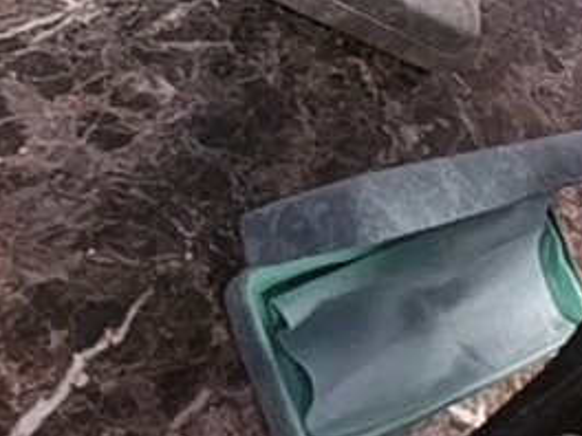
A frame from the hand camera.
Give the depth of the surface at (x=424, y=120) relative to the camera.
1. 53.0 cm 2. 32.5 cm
2
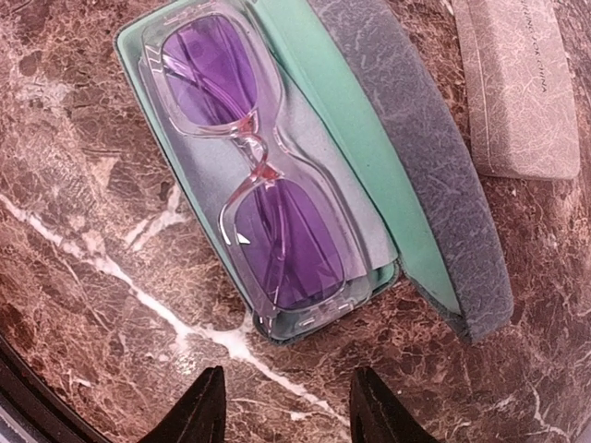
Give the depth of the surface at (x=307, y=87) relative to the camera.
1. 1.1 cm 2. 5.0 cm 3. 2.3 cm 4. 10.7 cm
4
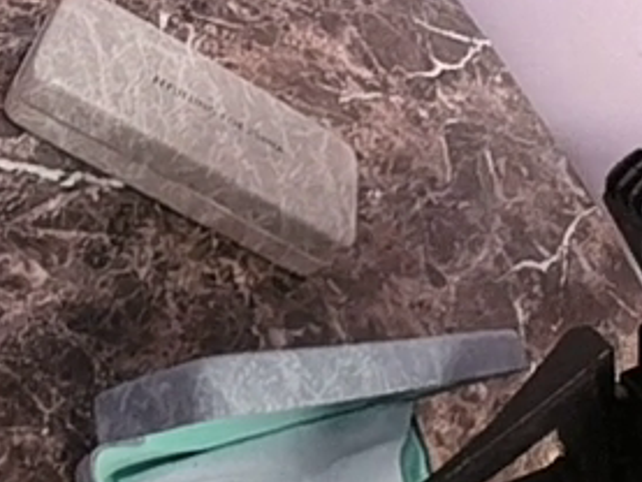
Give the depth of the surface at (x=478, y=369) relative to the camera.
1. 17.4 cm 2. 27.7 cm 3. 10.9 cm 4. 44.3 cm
2
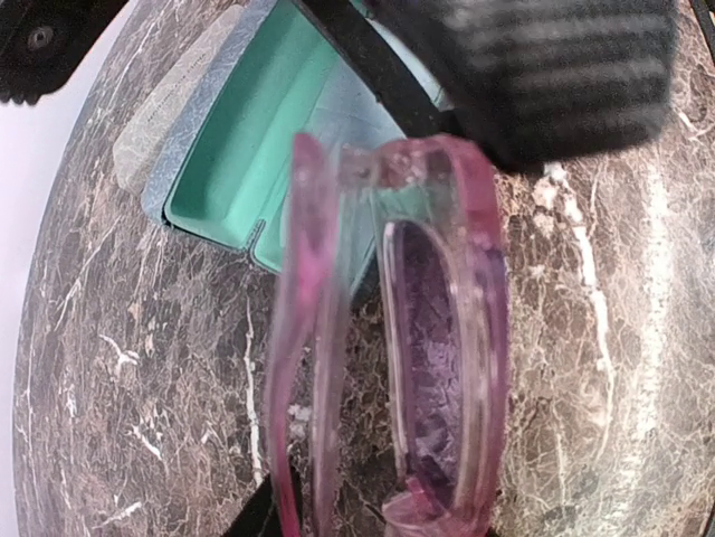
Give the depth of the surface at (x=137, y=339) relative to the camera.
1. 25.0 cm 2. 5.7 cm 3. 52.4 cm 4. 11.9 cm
1
